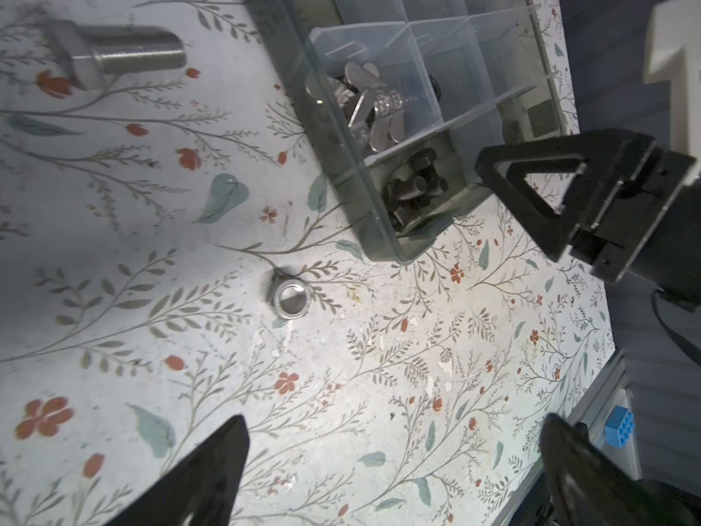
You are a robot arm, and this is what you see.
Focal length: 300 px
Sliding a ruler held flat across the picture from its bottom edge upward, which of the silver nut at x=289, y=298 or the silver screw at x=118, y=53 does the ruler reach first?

the silver nut

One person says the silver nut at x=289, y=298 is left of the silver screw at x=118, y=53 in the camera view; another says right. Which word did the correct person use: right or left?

right

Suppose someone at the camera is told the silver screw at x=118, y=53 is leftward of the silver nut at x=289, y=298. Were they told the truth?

yes

